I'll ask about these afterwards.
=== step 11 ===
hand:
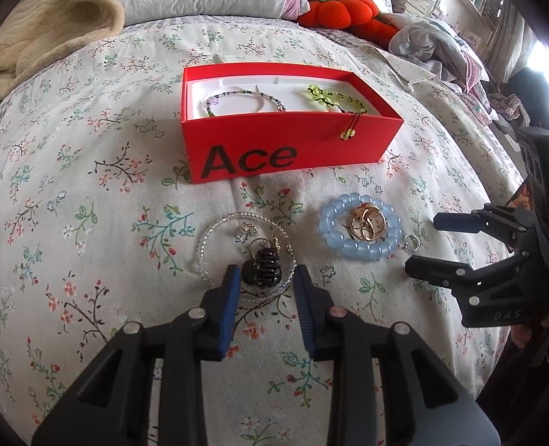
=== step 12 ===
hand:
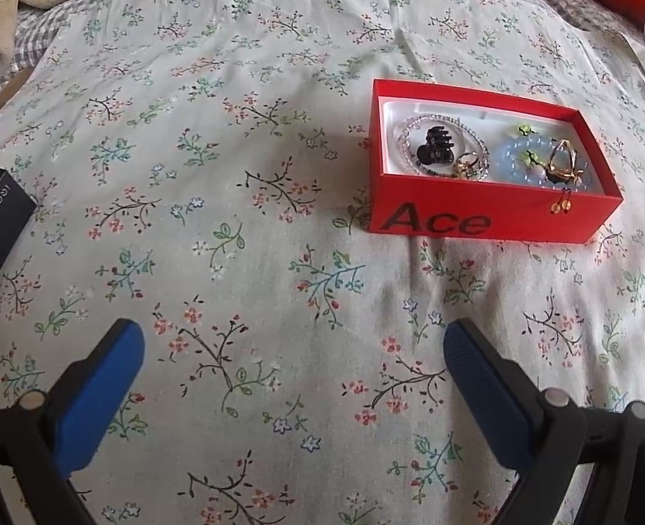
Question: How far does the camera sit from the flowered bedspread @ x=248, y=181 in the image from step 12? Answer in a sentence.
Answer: The depth of the flowered bedspread @ x=248, y=181 in the image from step 12 is 24.1 cm.

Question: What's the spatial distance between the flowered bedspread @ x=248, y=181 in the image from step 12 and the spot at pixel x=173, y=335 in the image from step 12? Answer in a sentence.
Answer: Taking depth into account, the flowered bedspread @ x=248, y=181 in the image from step 12 and the spot at pixel x=173, y=335 in the image from step 12 are 11.5 cm apart.

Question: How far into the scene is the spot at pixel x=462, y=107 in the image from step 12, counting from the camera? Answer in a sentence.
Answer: The distance from the camera to the spot at pixel x=462, y=107 in the image from step 12 is 23.1 cm.

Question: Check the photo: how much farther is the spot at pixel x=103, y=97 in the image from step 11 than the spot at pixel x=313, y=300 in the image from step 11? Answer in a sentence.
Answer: Along the depth axis, the spot at pixel x=103, y=97 in the image from step 11 lies beyond the spot at pixel x=313, y=300 in the image from step 11 by 9.9 cm.

